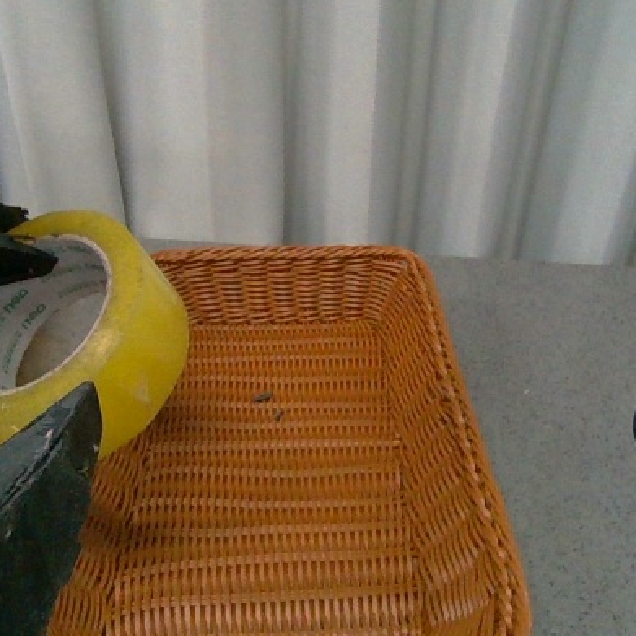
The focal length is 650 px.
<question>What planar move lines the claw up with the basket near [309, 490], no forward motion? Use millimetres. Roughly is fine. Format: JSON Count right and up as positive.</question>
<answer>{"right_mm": -4, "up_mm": -261}</answer>
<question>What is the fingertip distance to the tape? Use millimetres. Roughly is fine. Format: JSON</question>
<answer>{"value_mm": 273}</answer>
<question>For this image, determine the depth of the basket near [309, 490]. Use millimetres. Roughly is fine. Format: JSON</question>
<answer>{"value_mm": 404}</answer>
